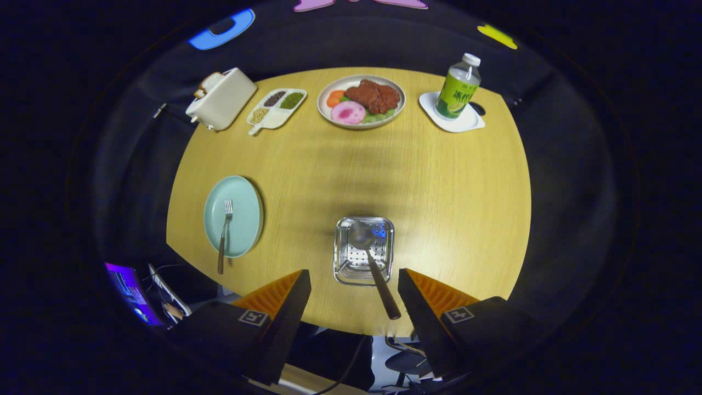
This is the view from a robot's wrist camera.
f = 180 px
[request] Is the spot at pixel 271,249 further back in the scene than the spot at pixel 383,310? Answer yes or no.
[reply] yes
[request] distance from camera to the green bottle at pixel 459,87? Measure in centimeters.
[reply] Looking through the camera, the green bottle at pixel 459,87 is about 20.4 cm away.
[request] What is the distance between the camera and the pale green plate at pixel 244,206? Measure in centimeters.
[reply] The range from the camera to the pale green plate at pixel 244,206 is 35.2 cm.
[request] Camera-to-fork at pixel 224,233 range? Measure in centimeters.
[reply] Seen from the camera, the fork at pixel 224,233 lies at a depth of 34.5 cm.
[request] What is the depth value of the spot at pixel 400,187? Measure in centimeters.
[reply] The spot at pixel 400,187 has a depth from the camera of 31.7 cm.
